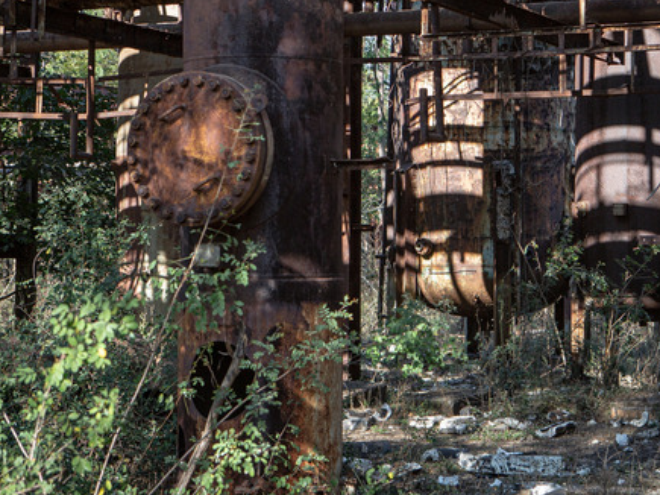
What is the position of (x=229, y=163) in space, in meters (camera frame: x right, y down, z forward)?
(-0.56, -0.47, 6.39)

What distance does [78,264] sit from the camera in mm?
7747

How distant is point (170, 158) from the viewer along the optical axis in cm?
721

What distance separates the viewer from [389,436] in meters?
10.6

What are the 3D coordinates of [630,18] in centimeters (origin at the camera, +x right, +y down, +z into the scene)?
(298, -227, 1100)

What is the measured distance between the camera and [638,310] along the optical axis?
12206 mm

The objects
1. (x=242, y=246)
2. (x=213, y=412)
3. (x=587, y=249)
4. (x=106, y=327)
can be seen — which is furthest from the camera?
(x=587, y=249)

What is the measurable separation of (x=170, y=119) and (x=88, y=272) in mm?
1073

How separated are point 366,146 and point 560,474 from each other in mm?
25880

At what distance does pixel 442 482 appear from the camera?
8.42 metres

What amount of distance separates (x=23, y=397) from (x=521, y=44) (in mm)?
9293

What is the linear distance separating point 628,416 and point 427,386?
2.97m

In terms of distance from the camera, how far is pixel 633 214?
12.6 m

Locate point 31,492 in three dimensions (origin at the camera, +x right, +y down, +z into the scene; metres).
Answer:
(-1.28, 1.05, 5.03)

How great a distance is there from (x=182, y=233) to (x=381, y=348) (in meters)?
1.60

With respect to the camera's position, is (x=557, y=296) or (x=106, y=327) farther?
(x=557, y=296)

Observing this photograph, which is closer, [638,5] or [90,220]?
[90,220]

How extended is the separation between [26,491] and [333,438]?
9.58 feet

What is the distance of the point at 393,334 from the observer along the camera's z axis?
20.8ft

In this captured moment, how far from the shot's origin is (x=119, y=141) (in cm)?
1552

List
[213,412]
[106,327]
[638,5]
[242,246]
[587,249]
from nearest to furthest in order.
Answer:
[106,327] → [213,412] → [242,246] → [638,5] → [587,249]

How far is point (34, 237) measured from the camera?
1569 cm

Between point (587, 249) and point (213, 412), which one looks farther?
point (587, 249)
